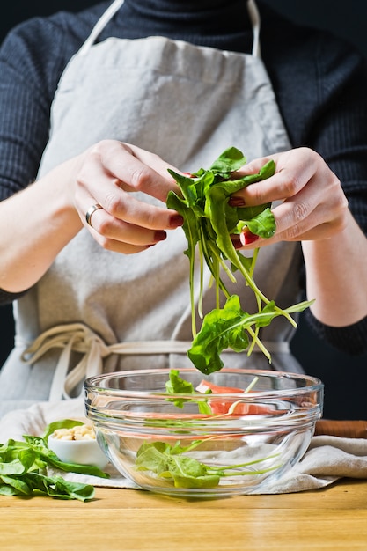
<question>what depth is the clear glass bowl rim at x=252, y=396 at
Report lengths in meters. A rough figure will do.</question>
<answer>1.1 m</answer>
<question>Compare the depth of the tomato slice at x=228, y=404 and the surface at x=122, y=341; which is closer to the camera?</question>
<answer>the tomato slice at x=228, y=404</answer>
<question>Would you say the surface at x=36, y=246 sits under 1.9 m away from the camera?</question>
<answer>yes</answer>
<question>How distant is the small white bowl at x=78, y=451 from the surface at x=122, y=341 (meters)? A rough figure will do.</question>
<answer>0.6 m</answer>
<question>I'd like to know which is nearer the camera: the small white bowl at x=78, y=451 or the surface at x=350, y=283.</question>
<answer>the small white bowl at x=78, y=451</answer>
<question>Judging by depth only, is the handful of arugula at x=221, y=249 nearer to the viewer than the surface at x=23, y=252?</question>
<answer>yes</answer>
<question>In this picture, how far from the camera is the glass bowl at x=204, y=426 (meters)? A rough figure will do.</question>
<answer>1.1 m</answer>
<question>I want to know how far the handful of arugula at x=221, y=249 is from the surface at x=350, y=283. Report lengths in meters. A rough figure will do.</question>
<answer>0.5 m</answer>
